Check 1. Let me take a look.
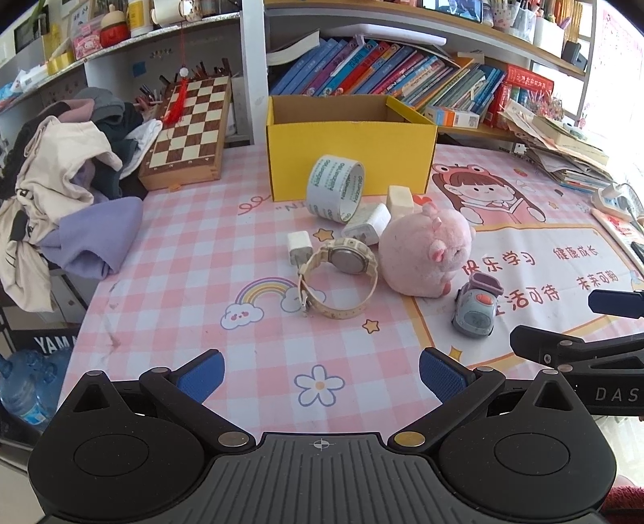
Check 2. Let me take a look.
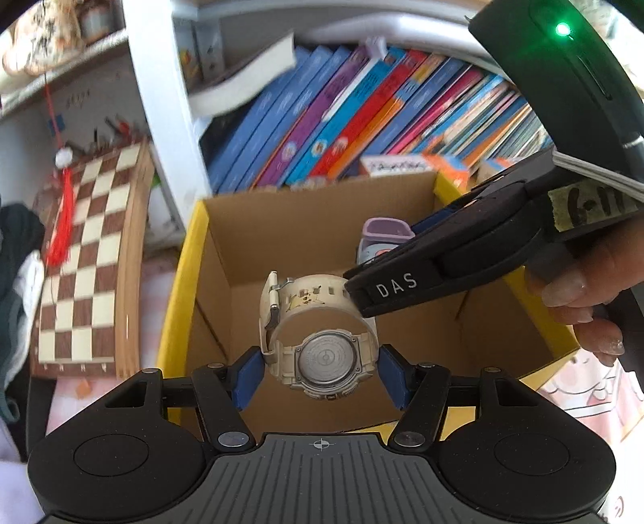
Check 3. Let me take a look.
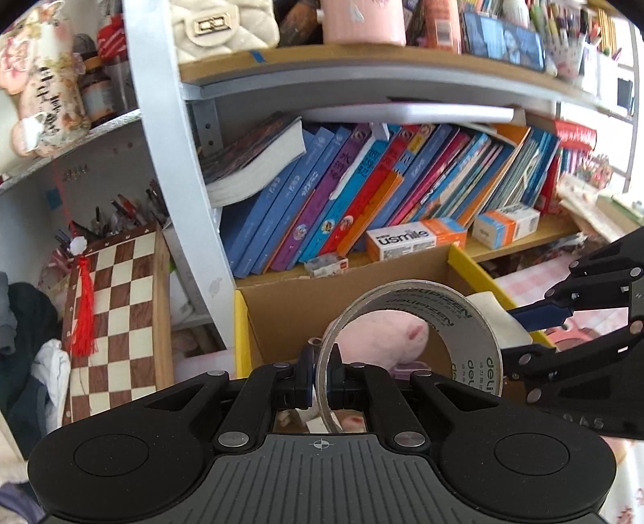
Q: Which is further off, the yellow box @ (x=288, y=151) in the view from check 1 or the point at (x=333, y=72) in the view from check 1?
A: The point at (x=333, y=72) in the view from check 1 is farther.
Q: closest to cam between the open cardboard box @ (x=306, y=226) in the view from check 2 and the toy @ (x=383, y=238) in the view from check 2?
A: Should be the toy.
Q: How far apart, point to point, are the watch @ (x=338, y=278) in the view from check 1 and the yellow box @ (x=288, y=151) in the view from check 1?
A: Roughly 184 mm in a straight line.
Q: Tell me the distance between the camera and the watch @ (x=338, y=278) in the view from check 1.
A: Maybe 318 mm.
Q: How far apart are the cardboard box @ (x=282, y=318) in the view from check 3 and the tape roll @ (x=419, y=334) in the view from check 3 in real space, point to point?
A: Estimated: 138 mm.
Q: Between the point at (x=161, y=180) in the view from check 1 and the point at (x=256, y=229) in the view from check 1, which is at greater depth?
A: The point at (x=161, y=180) in the view from check 1, I'd say.
